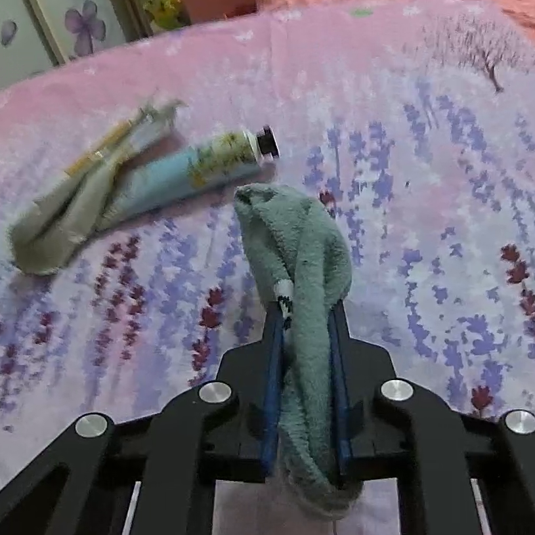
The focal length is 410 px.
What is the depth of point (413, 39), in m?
0.299
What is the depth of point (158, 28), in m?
1.972
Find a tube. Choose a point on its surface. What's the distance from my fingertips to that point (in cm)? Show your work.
Where the fingertips would meet: at (311, 326), depth ≈ 12.9 cm
Tube: at (235, 155), depth ≈ 19.7 cm
Forward = object depth - fingertip depth = 19.7 - 12.9 = 6.8 cm
Right of the fingertips ≈ -3.7 cm
Down from the fingertips ≈ -6.6 cm
Total distance = sqrt(forward^2 + right^2 + down^2) = sqrt(6.8^2 + (-3.7)^2 + (-6.6)^2) = 10.2 cm
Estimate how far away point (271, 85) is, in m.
0.275
